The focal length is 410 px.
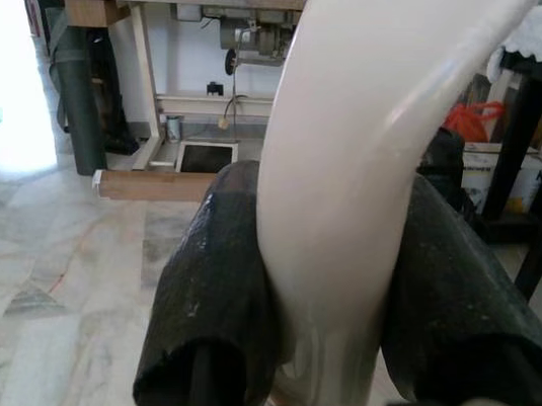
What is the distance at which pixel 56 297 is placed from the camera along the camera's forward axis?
1093mm

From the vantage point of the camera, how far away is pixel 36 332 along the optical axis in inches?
39.27

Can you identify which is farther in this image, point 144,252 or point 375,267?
point 144,252

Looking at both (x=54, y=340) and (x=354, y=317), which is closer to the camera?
(x=354, y=317)

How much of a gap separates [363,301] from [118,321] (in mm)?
1095

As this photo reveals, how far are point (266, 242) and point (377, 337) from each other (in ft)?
0.084

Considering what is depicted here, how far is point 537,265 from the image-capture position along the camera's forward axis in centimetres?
99.2

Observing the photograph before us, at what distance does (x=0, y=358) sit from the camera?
0.935 meters

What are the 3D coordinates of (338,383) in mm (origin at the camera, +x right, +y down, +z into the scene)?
(12, 31, 72)

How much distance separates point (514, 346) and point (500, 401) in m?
0.011

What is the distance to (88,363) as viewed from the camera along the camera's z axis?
938mm

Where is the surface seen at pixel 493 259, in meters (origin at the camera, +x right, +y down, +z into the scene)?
(0.039, 0.010, 0.073)

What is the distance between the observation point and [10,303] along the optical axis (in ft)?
3.490

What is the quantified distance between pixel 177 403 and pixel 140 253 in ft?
4.084

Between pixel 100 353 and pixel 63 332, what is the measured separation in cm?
12.3

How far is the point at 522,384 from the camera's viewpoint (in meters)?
0.080

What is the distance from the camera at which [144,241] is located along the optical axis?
4.303ft

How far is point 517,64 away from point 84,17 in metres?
1.283

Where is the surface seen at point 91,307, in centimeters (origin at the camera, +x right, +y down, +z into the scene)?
(-47.0, 27.2, 107.2)

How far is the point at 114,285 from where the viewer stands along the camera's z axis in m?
1.146

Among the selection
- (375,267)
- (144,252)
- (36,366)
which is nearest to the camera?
(375,267)

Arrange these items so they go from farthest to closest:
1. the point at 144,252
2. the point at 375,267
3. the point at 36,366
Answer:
1. the point at 144,252
2. the point at 36,366
3. the point at 375,267

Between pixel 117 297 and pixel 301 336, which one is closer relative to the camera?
pixel 301 336
